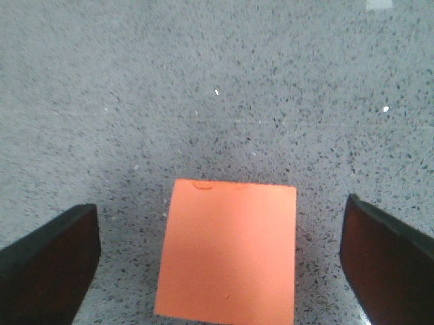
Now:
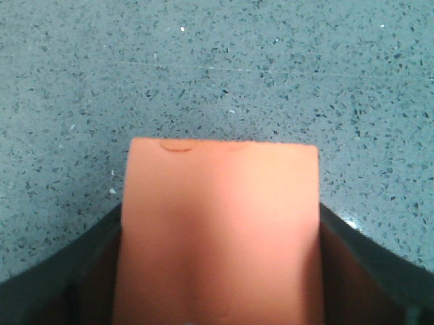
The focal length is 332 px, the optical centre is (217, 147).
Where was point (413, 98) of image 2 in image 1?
[398, 142]
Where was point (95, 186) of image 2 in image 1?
[152, 211]
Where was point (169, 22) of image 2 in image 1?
[206, 87]
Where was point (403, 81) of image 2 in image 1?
[390, 129]
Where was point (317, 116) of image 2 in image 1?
[320, 157]
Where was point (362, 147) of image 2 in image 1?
[356, 181]
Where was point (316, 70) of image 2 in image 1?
[319, 121]
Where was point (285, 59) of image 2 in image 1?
[295, 113]
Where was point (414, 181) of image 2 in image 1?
[399, 209]
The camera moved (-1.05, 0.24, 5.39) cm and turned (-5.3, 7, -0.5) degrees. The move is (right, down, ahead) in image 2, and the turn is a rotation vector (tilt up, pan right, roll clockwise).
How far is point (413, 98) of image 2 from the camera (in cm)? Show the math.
Same point in image 1: (398, 142)
Lens distortion: small
Without the rotation = (398, 142) rotated by (5.3, -7, 0.5) degrees = (349, 114)
Disparity in x = 349 - 413 = -64 px
Pixels from centre = 349 - 217 = 132 px
Depth = (focal length * move right - pixels from centre * move ahead) / disparity = (332 * (-1.05) - 132 * 5.39) / (-64) = (-348.6 - 711.48) / (-64) = -1060.08 / (-64) = 16.6 cm
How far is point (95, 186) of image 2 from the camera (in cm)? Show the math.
Same point in image 1: (152, 211)
Lens distortion: small
Without the rotation = (152, 211) rotated by (5.3, -7, 0.5) degrees = (109, 180)
Disparity in x = 109 - 95 = 14 px
Pixels from centre = 109 - 217 = -108 px
Depth = (focal length * move right - pixels from centre * move ahead) / disparity = (332 * (-1.05) - (-108) * 5.39) / 14 = (-348.6 - (-582.12)) / 14 = 233.52 / 14 = 16.7 cm
